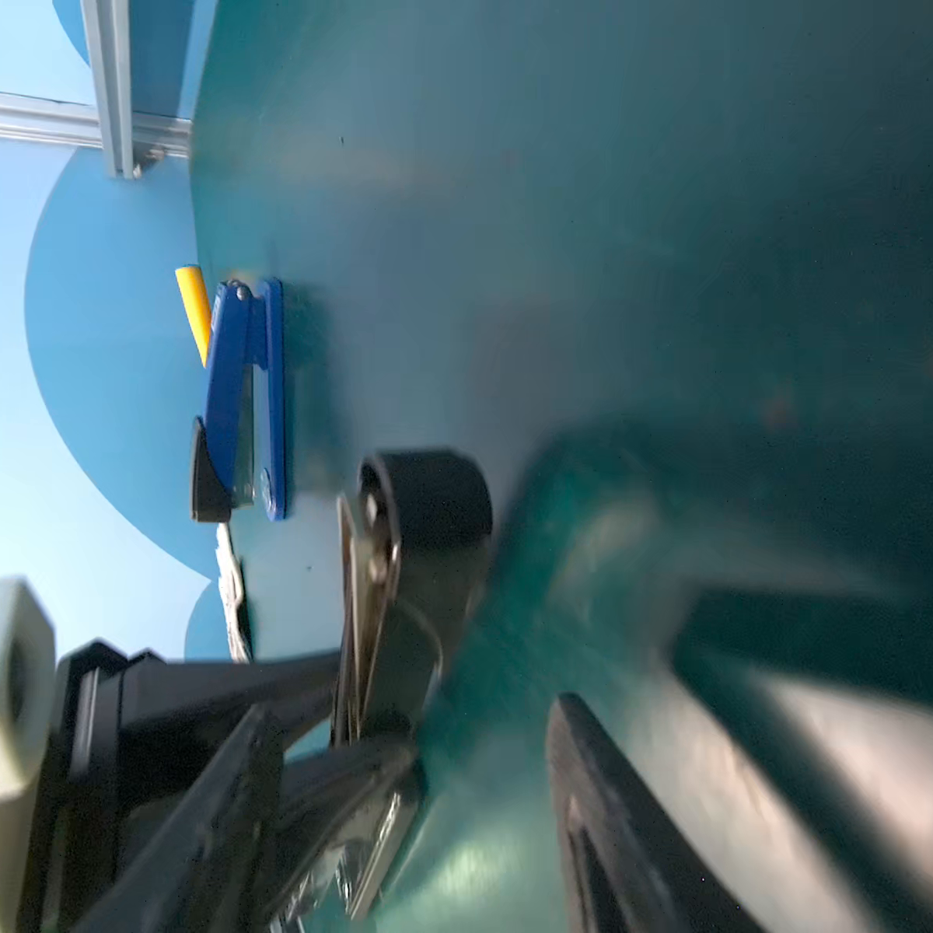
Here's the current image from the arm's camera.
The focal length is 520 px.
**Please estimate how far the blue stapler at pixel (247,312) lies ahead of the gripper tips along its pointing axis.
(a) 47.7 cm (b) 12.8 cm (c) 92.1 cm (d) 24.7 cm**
(d) 24.7 cm

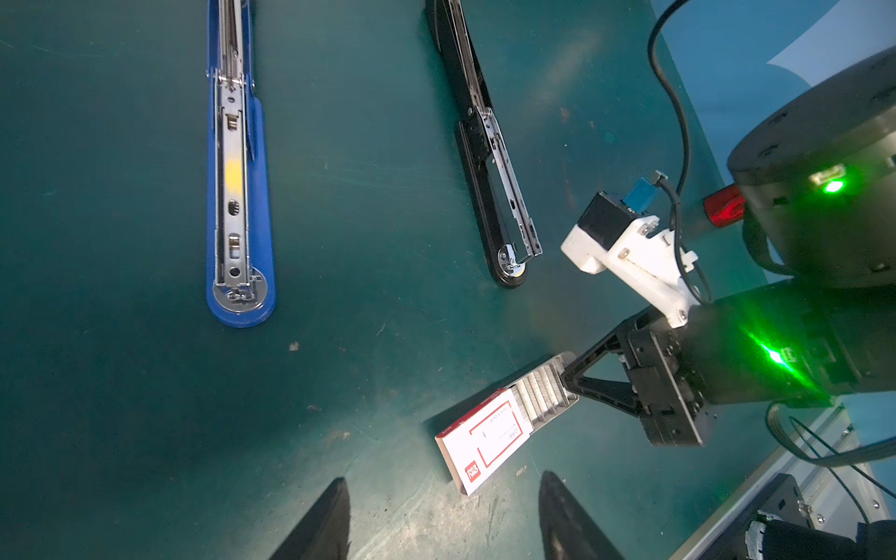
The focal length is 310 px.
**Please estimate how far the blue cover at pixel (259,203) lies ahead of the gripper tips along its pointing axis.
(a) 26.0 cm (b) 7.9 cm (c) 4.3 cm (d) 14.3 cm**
(d) 14.3 cm

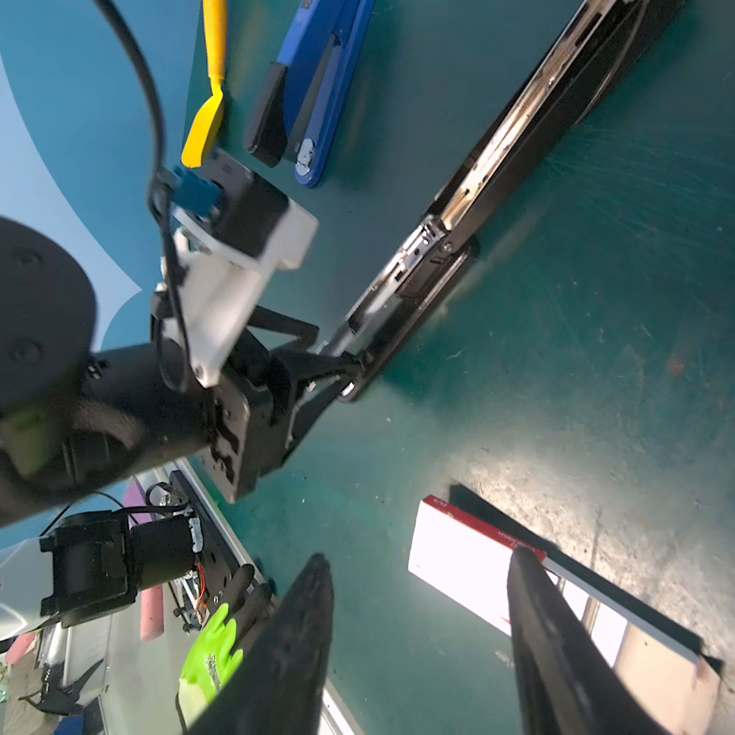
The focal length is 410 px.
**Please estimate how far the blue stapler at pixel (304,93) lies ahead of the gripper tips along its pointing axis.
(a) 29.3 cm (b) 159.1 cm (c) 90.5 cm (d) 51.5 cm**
(a) 29.3 cm

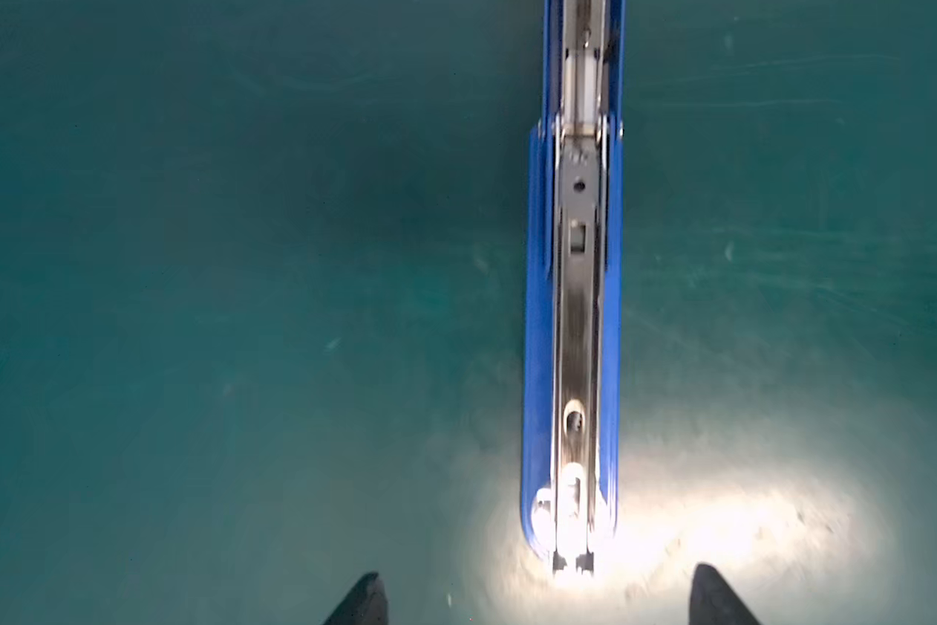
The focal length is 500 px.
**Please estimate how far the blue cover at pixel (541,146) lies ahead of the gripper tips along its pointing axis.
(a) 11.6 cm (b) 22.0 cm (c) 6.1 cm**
(a) 11.6 cm

